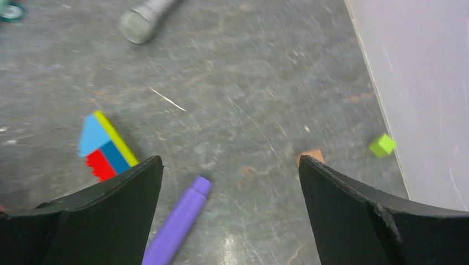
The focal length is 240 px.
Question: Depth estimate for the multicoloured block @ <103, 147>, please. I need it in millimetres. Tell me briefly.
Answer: 311mm, roughly.

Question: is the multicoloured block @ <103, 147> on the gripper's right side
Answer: no

